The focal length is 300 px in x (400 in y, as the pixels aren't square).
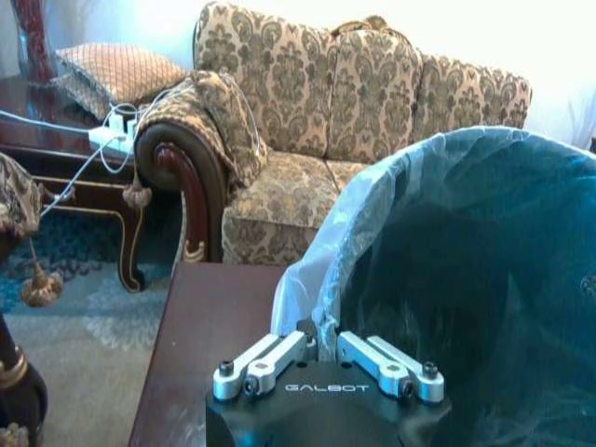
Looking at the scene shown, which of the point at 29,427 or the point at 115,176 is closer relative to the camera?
the point at 29,427

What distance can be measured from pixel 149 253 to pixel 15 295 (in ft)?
1.699

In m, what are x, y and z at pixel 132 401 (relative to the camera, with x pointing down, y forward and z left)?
(0.460, 1.035, 0.579)

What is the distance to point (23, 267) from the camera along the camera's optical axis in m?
1.359

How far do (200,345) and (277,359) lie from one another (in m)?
0.504

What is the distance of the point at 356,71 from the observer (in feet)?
5.530

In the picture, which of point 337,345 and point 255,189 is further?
point 255,189

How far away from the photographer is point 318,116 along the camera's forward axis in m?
1.686

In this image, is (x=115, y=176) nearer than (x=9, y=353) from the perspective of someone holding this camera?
No

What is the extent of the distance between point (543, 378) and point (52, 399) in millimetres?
1330

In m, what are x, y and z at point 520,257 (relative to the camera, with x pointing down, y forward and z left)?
(0.023, 0.271, -0.199)

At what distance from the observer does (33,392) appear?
0.840m

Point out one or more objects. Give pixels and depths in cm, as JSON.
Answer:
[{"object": "sofa", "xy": [372, 103], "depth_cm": 172.4}]

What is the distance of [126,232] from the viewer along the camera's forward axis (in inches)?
50.90

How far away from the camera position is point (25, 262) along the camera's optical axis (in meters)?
1.347

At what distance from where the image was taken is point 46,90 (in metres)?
1.521

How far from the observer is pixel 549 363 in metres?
0.261

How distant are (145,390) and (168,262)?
109.4 cm
